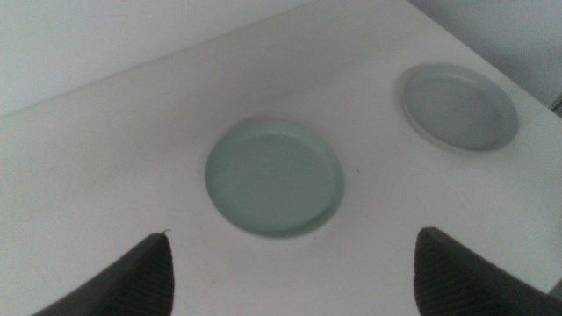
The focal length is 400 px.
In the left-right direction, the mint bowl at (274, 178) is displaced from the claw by 1.2 cm left.
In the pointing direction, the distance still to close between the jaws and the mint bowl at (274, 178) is 38.8 cm.
